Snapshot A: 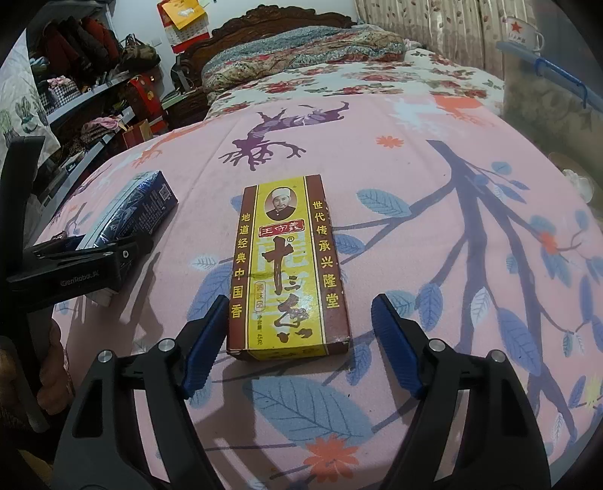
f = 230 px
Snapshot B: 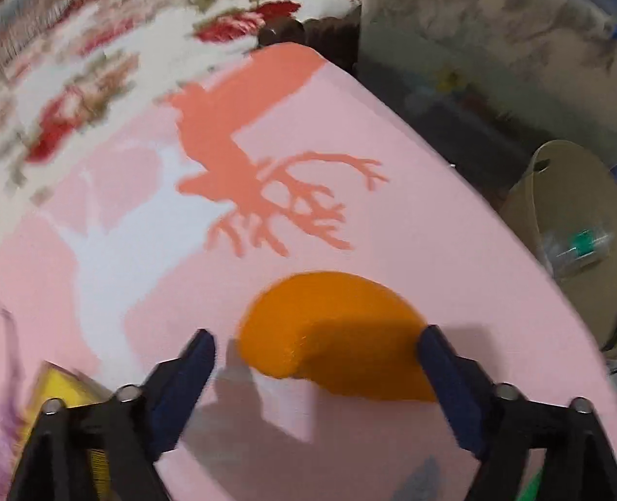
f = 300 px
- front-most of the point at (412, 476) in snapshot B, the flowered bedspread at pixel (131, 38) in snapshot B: The point at (412, 476) in snapshot B.
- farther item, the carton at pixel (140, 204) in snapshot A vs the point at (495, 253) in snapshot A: The carton at pixel (140, 204) in snapshot A.
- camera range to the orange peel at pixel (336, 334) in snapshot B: 0.105 m.
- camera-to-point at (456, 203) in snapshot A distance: 0.163 m.
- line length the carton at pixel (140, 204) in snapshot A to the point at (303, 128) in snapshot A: 0.229 m.
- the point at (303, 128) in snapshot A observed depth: 0.295 m.
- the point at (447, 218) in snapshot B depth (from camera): 0.147 m.
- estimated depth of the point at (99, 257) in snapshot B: 0.145 m.
